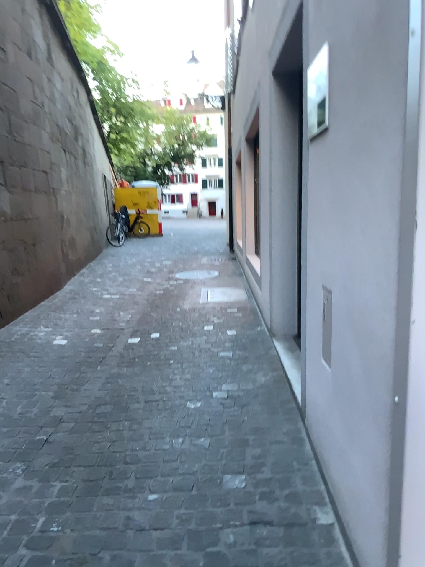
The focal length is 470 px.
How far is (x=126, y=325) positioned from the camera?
4.55 meters

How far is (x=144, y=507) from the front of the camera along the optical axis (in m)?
1.89

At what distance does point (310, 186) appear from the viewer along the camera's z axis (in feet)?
6.82

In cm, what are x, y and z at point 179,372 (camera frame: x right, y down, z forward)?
(-23, 66, 331)

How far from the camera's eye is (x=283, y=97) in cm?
359

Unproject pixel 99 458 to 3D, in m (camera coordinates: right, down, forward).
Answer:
(-0.54, 0.87, 2.27)

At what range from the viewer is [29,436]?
99.3 inches

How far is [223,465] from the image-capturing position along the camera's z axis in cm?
214

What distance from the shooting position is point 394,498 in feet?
3.70

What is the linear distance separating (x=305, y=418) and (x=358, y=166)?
1.40m

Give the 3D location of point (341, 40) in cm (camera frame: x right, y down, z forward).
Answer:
(43, -80, 158)

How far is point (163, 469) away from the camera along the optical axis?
2.14 m

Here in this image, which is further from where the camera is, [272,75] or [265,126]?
[265,126]

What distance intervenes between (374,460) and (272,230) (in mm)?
2656

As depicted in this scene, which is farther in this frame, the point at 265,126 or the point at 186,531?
the point at 265,126

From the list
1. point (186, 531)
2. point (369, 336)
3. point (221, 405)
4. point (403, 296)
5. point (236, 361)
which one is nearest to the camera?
point (403, 296)

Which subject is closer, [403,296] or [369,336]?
[403,296]

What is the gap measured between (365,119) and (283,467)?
4.97 ft

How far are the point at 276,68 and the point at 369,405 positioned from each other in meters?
2.77

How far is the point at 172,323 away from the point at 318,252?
273 centimetres

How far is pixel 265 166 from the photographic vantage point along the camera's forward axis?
3.79m

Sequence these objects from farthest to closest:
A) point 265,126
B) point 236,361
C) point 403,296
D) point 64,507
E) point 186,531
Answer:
point 265,126
point 236,361
point 64,507
point 186,531
point 403,296

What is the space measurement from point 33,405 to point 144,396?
26.6 inches
